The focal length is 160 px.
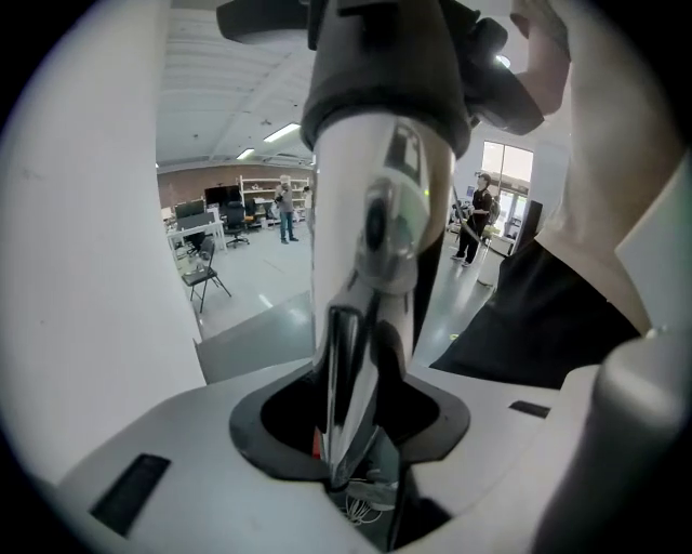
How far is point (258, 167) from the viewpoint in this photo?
445.1 cm

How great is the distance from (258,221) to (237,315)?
12.338 ft

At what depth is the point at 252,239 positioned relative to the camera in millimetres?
3910

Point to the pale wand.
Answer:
(378, 215)

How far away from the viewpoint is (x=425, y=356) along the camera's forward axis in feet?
4.386

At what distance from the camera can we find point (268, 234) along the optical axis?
4.359 meters

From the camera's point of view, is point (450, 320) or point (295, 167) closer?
point (450, 320)

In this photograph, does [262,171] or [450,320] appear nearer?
[450,320]

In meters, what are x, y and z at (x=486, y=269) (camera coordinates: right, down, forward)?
(2.932, -0.170, 2.833)

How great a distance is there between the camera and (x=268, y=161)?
443.0 cm

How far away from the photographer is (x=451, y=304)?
205.8 cm

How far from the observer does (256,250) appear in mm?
3363

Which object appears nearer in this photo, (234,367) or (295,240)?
(234,367)

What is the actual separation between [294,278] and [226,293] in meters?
1.036

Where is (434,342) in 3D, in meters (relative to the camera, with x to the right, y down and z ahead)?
(0.889, 0.658, 1.487)

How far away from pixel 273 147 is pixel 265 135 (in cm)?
86.7

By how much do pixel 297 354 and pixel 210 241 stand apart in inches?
71.26

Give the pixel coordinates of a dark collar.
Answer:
(384, 77)

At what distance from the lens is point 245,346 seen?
103.8 cm
